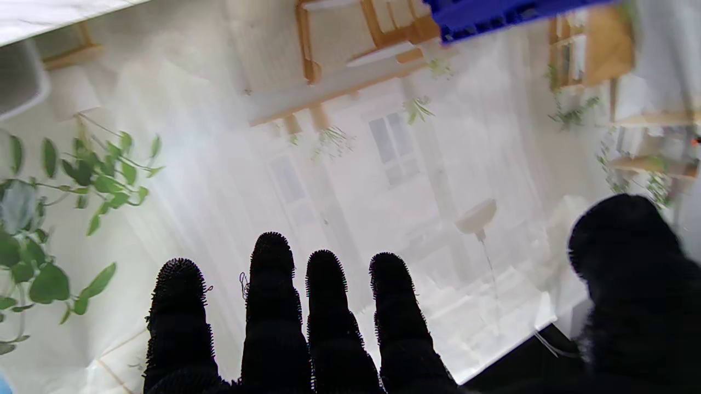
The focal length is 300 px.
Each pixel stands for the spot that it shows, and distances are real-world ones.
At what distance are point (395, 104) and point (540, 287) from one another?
0.688 metres

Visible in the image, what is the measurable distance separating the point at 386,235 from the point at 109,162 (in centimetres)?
52.2

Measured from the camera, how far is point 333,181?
62.6 centimetres

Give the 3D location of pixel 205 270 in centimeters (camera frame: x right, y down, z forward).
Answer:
(-26.8, 13.5, 58.1)

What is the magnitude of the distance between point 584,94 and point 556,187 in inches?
11.04

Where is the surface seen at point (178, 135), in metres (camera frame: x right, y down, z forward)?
(-0.282, -0.111, 0.510)

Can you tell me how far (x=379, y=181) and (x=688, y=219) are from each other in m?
1.458

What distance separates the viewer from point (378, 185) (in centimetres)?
65.0

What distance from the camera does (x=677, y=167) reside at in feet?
3.412

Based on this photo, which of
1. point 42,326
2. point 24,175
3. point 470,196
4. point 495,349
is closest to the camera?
point 24,175

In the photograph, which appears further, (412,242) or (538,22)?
(538,22)

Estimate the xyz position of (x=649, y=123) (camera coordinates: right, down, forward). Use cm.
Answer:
(96.6, -24.4, 92.7)

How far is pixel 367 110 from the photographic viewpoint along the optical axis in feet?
2.072

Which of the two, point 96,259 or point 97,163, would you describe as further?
point 96,259

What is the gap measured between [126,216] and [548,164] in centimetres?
99.7

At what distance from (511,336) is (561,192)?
441mm

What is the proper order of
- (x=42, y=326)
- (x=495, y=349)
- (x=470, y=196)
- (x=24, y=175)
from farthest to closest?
(x=495, y=349) → (x=470, y=196) → (x=42, y=326) → (x=24, y=175)

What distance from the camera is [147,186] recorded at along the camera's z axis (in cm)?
49.5

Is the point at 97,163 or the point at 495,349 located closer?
the point at 97,163

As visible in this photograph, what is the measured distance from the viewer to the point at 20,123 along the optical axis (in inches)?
17.08

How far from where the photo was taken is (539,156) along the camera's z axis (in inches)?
32.12

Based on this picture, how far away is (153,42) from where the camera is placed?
0.455 m

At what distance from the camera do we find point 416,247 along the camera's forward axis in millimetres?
693
